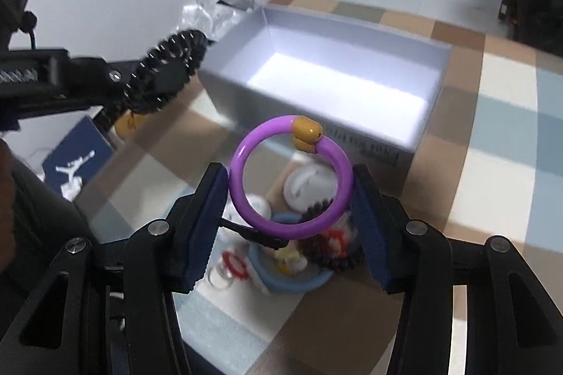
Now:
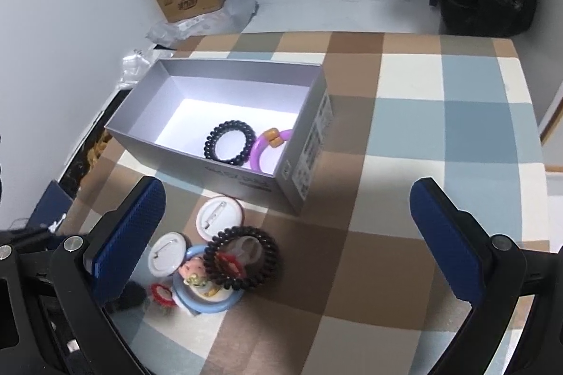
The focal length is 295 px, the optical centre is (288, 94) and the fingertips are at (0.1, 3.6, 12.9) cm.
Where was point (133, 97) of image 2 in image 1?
[228, 38]
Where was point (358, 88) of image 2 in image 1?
[461, 80]
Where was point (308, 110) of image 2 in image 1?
[437, 88]
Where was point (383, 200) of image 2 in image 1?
[481, 195]
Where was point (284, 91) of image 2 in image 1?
[397, 65]
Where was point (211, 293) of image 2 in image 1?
[297, 270]
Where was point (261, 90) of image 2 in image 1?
[373, 59]
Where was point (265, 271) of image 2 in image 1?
[359, 254]
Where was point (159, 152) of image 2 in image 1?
[251, 103]
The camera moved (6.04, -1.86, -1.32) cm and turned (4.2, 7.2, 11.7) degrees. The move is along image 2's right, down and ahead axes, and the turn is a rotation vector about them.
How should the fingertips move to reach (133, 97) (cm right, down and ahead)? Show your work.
Same point in image 1: (228, 38)
Lens distortion: too large to triangulate
Estimated depth ~ 26.0 cm
Right of the camera ~ -15.2 cm
Down from the camera ~ 0.3 cm
Offset = (right, down, depth) - fingertips = (-15.2, 0.3, 26.0) - (0.1, 3.6, 12.9) = (-15.3, -3.3, 13.1) cm
Is that point where the fingertips would close? no
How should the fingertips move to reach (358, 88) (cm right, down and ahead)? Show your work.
Same point in image 1: (461, 80)
Lens distortion: too large to triangulate
Estimated depth ~ 27.2 cm
Right of the camera ~ 6.7 cm
Down from the camera ~ -0.5 cm
Offset = (right, down, depth) - fingertips = (6.7, -0.5, 27.2) - (0.1, 3.6, 12.9) = (6.6, -4.1, 14.3) cm
Is that point where the fingertips would close? no
